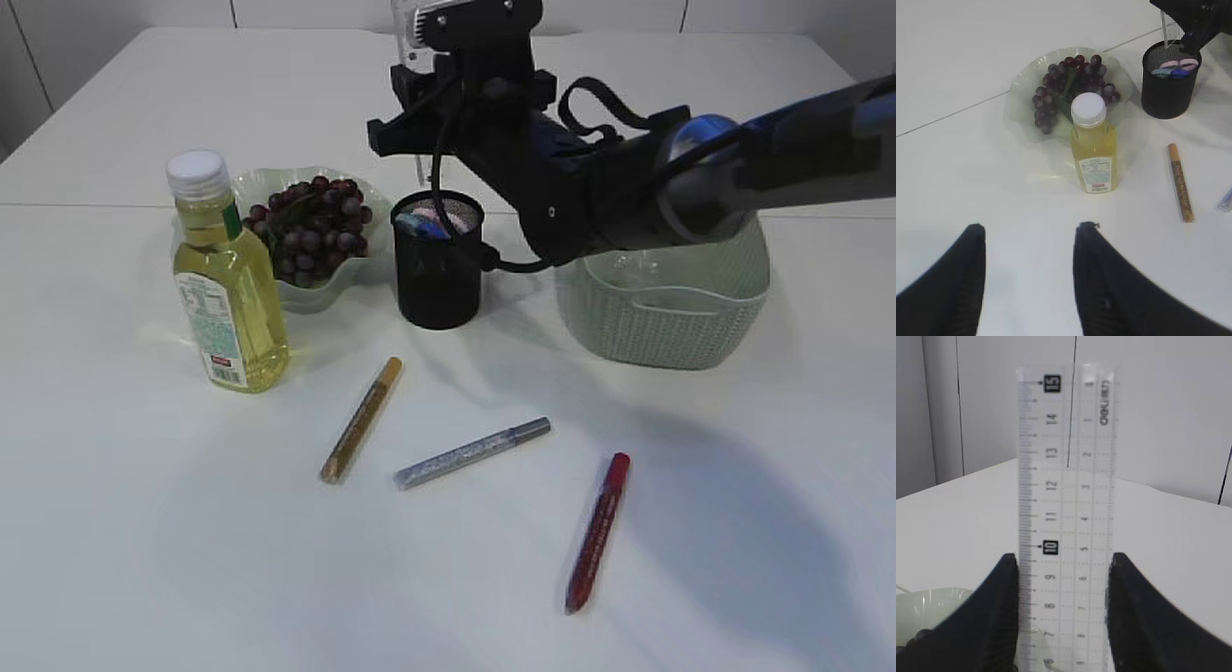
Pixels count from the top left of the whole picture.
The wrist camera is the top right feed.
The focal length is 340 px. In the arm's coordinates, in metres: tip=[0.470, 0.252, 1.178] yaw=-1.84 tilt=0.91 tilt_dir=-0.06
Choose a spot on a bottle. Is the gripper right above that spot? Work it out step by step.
Bottle: pixel (1093, 143)
Where the gripper would land: (1100, 326)
Offset right in the picture ≈ 0.020 m (measured parallel to the ground, though from here the point appears left of the landing spot)
Offset up in the picture ≈ 0.201 m
Picture right, in the arm's axes = (cos(yaw), sin(yaw)) = (cos(-1.84), sin(-1.84)) = (-0.266, -0.964)
Picture up, in the arm's axes = (-sin(yaw), cos(yaw)) = (0.964, -0.266)
Move = offset right * picture right + offset up * picture up = 0.020 * (-0.266, -0.964) + 0.201 * (0.964, -0.266) = (0.188, -0.073) m
Target = tip + move = (0.470, 0.252) + (0.188, -0.073) = (0.658, 0.179) m
Length of the move = sqrt(0.188^2 + (-0.073)^2) = 0.202 m
Lined up (within 0.02 m)? 0.202 >= 0.02, so no
